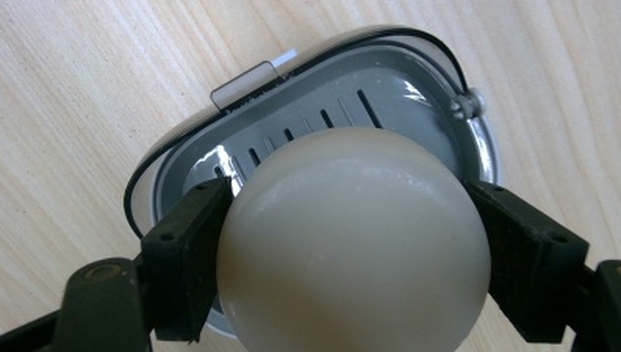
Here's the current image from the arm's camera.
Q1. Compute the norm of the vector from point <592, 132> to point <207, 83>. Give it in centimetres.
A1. about 19.2 cm

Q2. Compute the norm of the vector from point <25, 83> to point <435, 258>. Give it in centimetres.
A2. about 18.5 cm

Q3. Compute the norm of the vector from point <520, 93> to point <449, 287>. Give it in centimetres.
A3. about 13.1 cm

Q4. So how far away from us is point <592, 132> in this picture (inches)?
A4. about 6.7 in

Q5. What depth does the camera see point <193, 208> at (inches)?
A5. about 3.1 in

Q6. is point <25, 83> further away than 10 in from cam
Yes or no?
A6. no

